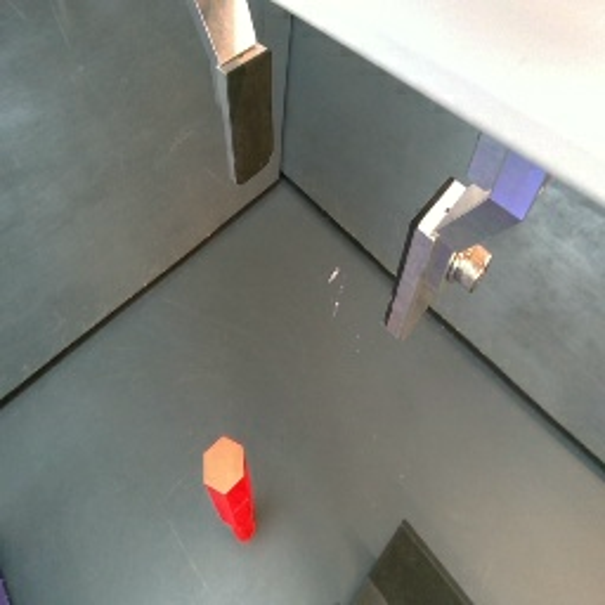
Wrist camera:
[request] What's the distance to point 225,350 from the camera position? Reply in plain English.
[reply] Roughly 33.4 centimeters from the viewpoint.
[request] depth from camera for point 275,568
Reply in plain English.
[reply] Depth: 25.4 centimeters.
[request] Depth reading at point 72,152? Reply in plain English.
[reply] Maybe 32.0 centimeters.
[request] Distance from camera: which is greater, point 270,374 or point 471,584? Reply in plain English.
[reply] Point 270,374, I'd say.
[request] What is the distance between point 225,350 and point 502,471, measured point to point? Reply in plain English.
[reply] Estimated: 23.9 centimeters.
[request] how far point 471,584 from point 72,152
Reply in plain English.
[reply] Straight line: 40.5 centimeters.
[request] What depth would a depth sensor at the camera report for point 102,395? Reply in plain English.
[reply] That's 31.2 centimeters.
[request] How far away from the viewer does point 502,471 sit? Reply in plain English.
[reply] I'd say 28.6 centimeters.
